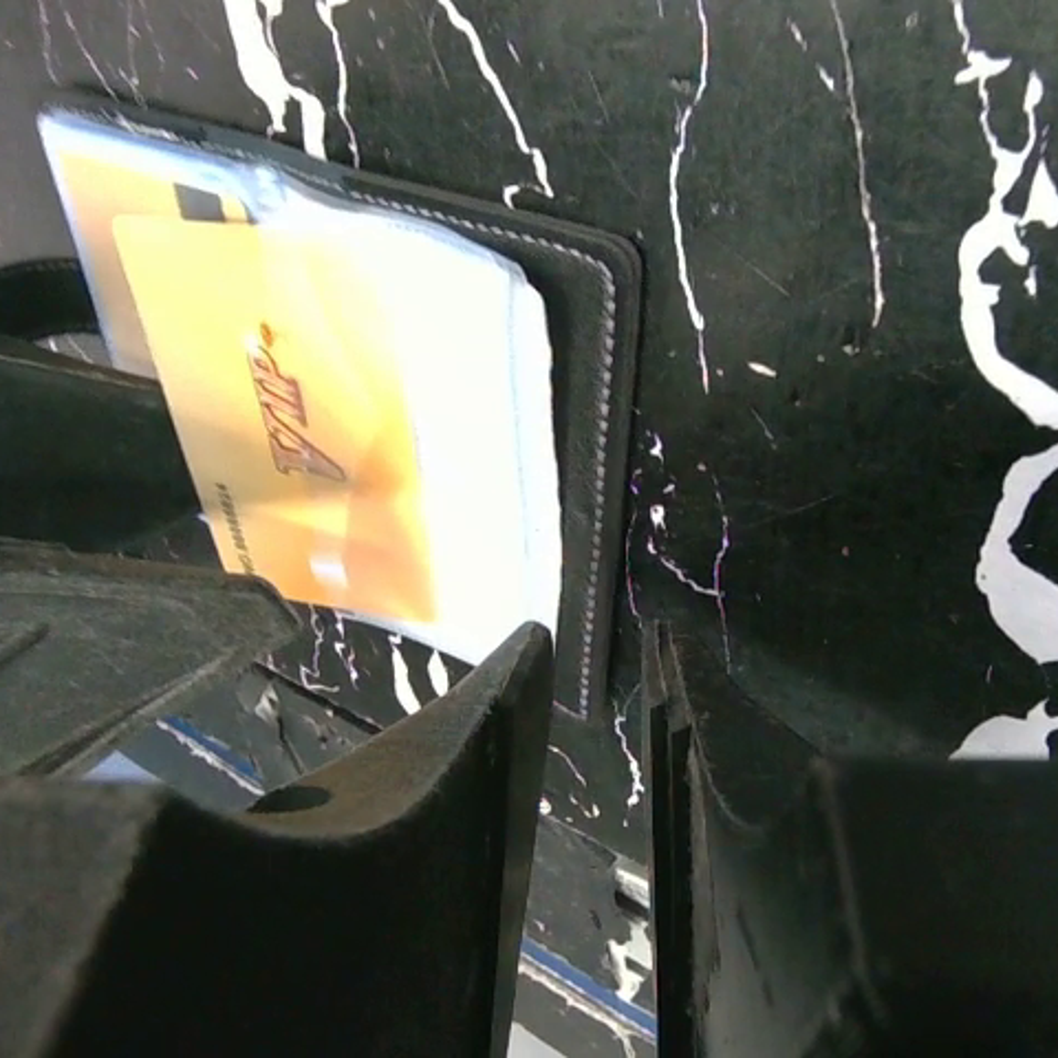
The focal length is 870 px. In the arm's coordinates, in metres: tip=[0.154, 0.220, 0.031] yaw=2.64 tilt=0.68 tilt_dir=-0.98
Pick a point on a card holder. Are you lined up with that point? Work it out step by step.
Card holder: pixel (585, 274)
Where the gripper would land if lowered vertically: (656, 582)
Error right in the picture ≈ -0.014 m
Error up in the picture ≈ 0.055 m
Picture right, in the arm's axes = (cos(yaw), sin(yaw)) = (cos(2.64), sin(2.64)) = (-0.877, 0.481)
Picture up, in the arm's axes = (-sin(yaw), cos(yaw)) = (-0.481, -0.877)
Move = error right × picture right + error up × picture up = -0.014 × (-0.877, 0.481) + 0.055 × (-0.481, -0.877) = (-0.014, -0.055) m
Target = tip + move = (0.154, 0.220) + (-0.014, -0.055) = (0.140, 0.165) m
Distance to move = √((-0.014)² + (-0.055)²) = 0.057 m
Lined up (within 0.02 m)? 0.057 ≥ 0.02, so no
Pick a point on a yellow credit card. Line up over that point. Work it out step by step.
Yellow credit card: pixel (272, 351)
Where the gripper would land if lowered vertically: (656, 582)
Error right in the picture ≈ -0.078 m
Error up in the picture ≈ 0.032 m
Picture right, in the arm's axes = (cos(yaw), sin(yaw)) = (cos(2.64), sin(2.64)) = (-0.877, 0.481)
Picture up, in the arm's axes = (-sin(yaw), cos(yaw)) = (-0.481, -0.877)
Move = error right × picture right + error up × picture up = -0.078 × (-0.877, 0.481) + 0.032 × (-0.481, -0.877) = (0.053, -0.066) m
Target = tip + move = (0.154, 0.220) + (0.053, -0.066) = (0.207, 0.154) m
Distance to move = √(0.053² + (-0.066)²) = 0.085 m
Lined up before moving (within 0.02 m)? 0.085 ≥ 0.02, so no
